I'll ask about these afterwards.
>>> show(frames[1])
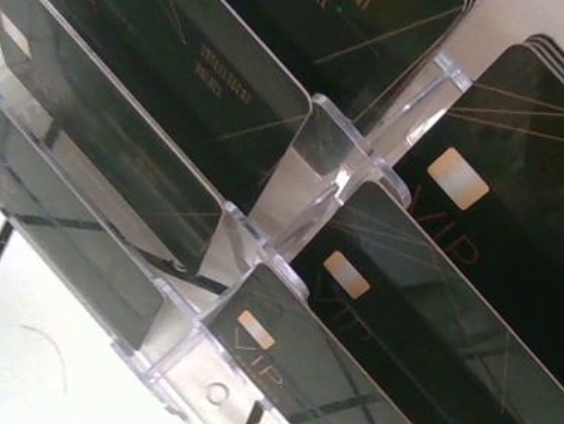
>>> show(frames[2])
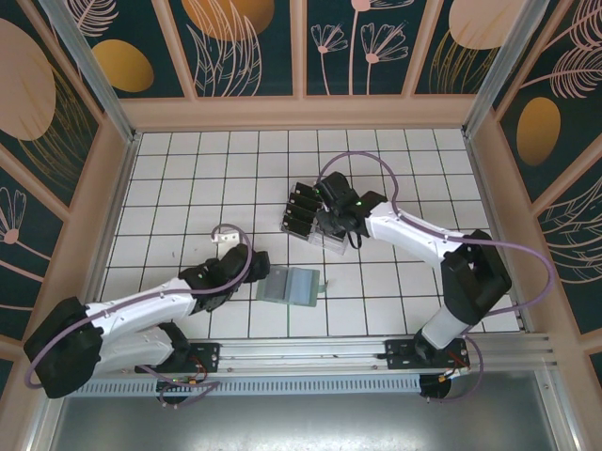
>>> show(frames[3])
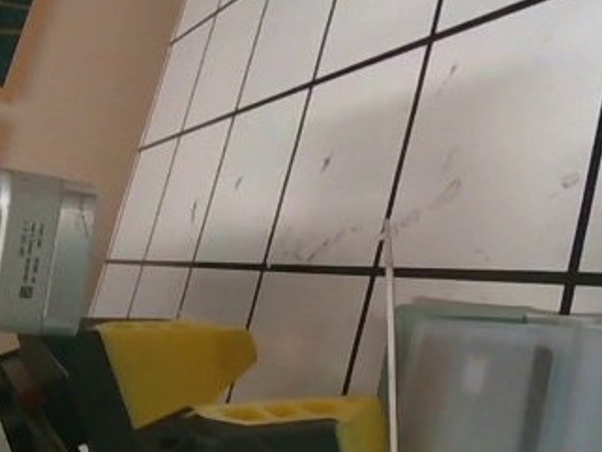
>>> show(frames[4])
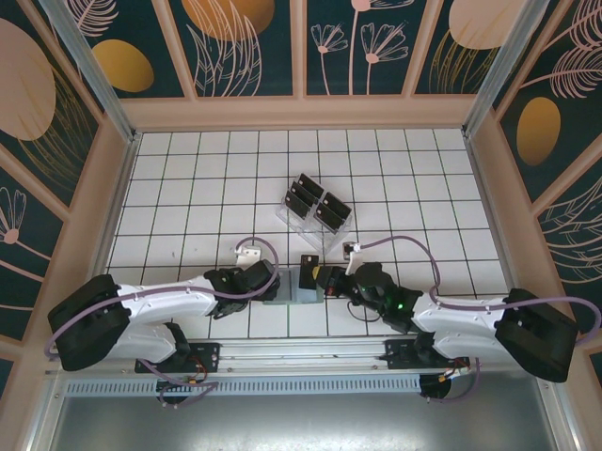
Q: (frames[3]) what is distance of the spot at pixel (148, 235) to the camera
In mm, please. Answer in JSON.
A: {"value_mm": 563}
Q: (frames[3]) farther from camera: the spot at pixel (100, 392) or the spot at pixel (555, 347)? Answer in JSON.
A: {"value": "spot at pixel (100, 392)"}
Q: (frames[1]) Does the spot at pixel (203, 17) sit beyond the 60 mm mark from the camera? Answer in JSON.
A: {"value": true}
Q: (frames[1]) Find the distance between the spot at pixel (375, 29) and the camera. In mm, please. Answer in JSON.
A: {"value_mm": 103}
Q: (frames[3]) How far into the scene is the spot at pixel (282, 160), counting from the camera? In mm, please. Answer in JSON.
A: {"value_mm": 399}
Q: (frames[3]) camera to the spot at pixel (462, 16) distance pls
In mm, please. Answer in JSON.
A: {"value_mm": 292}
